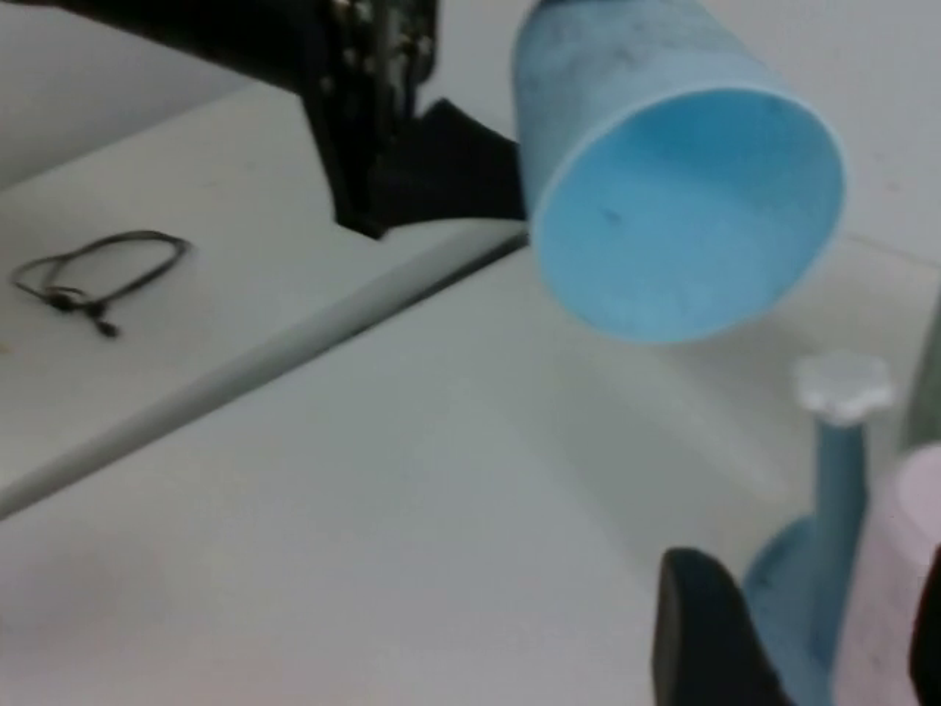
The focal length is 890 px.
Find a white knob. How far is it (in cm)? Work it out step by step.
Location: (840, 386)
Opposite edges: (796, 395), (891, 382)
Span in the image = √((891 − 796)² + (395 − 382)²) = 96 px
Actual span ≈ 3.4 cm
Depth = focal length × actual span ÷ span in the image = 890 × 3.4 ÷ 96 = 31.5 cm
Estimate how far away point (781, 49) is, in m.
0.59
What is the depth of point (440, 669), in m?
0.40
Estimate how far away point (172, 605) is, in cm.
46.4
